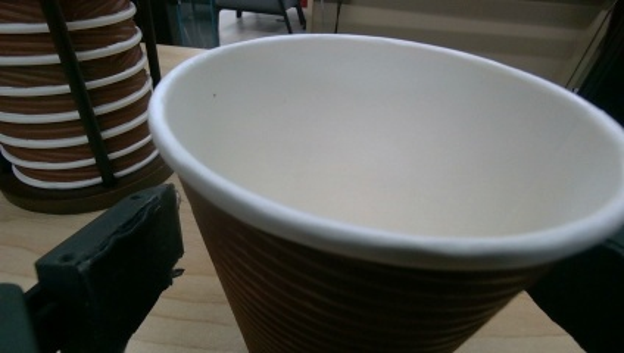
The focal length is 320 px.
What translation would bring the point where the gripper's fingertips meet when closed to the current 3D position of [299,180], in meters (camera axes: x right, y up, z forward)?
(-0.013, 0.005, 0.002)

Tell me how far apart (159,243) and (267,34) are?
3.43 meters

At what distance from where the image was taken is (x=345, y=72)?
105mm

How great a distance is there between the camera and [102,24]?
5.94 inches

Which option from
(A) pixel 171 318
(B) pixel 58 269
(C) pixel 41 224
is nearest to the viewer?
(B) pixel 58 269

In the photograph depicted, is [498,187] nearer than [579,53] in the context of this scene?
Yes

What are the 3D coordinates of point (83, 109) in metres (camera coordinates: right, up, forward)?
(-0.111, 0.033, 0.155)

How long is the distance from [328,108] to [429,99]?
32 millimetres

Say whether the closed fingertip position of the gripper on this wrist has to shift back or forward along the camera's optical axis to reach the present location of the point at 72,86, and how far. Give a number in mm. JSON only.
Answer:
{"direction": "forward", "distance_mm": 35}

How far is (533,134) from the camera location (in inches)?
2.99

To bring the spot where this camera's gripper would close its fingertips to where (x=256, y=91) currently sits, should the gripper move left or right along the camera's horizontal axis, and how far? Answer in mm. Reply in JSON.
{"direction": "left", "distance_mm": 25}

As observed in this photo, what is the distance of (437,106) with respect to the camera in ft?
0.33

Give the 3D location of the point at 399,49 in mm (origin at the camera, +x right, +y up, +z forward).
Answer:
(28, 40, 101)

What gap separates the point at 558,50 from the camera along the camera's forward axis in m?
1.35

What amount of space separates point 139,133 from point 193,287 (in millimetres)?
101

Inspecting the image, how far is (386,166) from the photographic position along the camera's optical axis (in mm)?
114

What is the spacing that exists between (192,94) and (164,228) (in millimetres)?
32

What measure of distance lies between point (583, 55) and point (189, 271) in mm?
1793

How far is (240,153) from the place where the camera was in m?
0.10

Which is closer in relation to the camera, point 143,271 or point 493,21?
point 143,271

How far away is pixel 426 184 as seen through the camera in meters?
0.11

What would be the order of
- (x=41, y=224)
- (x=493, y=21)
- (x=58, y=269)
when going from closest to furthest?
(x=58, y=269) → (x=41, y=224) → (x=493, y=21)

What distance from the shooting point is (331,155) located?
115mm

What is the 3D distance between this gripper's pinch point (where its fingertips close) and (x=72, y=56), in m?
0.13

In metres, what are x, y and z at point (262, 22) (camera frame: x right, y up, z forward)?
(-0.544, 1.723, 3.579)

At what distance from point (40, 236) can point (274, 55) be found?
0.544 feet
